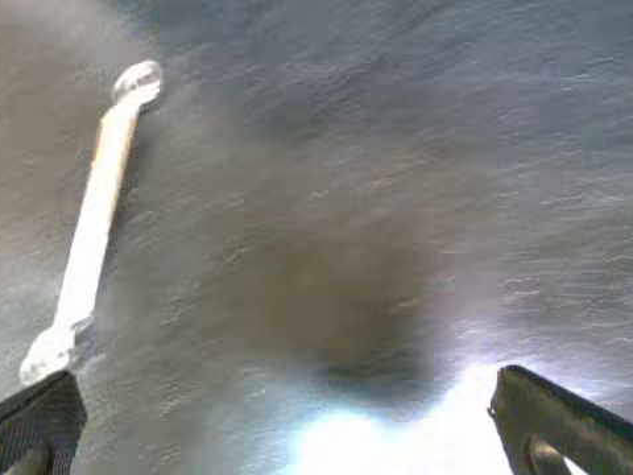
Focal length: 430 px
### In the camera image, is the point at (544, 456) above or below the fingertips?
Below

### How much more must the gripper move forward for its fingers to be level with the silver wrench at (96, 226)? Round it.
~6 in

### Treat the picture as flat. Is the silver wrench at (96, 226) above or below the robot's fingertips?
Above

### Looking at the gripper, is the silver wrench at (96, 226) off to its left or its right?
Left

